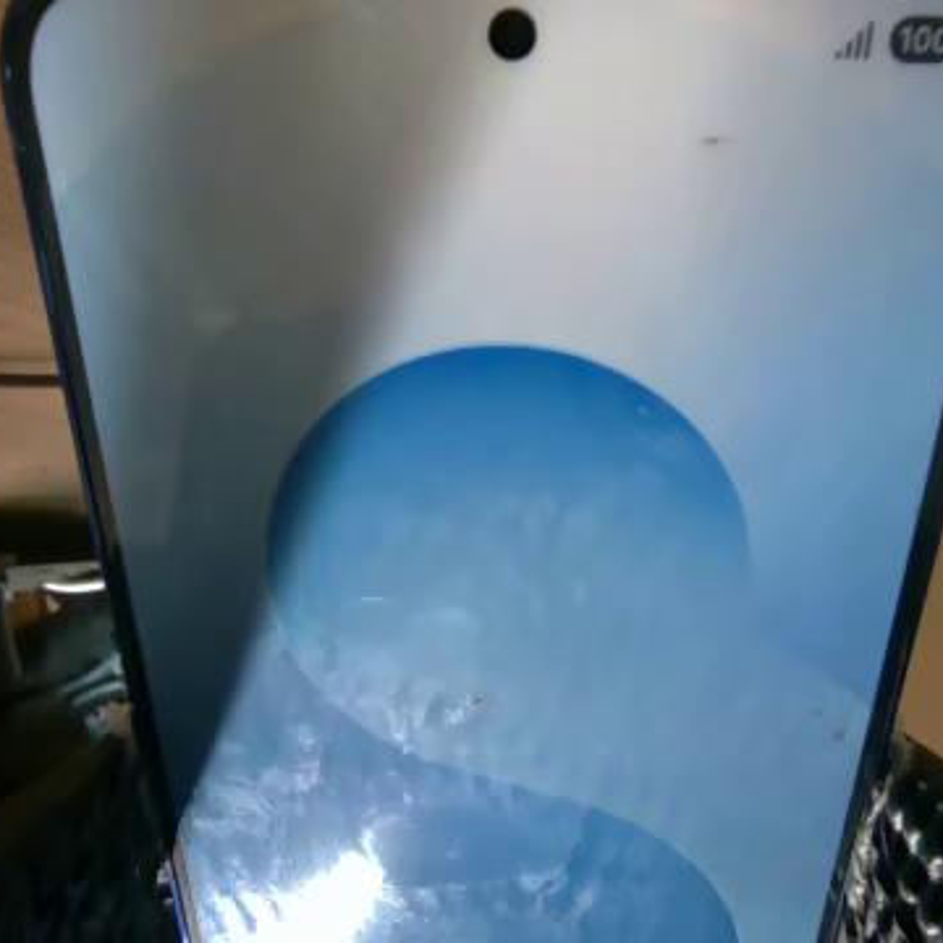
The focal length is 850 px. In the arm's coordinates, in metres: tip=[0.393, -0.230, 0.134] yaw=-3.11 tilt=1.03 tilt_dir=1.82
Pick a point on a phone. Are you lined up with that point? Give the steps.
Phone: at (522, 271)
Spot straight below the gripper: (506, 773)
Offset right in the image ≈ 0.016 m
Offset up in the image ≈ 0.037 m
Image right, in the arm's axes = (cos(yaw), sin(yaw)) = (cos(-3.11), sin(-3.11)) = (-1.000, -0.032)
Image up, in the arm's axes = (-sin(yaw), cos(yaw)) = (0.032, -1.000)
Move = offset right × image right + offset up × image up = 0.016 × (-1.000, -0.032) + 0.037 × (0.032, -1.000) = (-0.015, -0.038) m
Goal = tip + move = (0.393, -0.230) + (-0.015, -0.038) = (0.378, -0.268) m
Length of the move = √((-0.015)² + (-0.038)²) = 0.041 m
Lined up (within 0.02 m)? 0.041 ≥ 0.02, so no
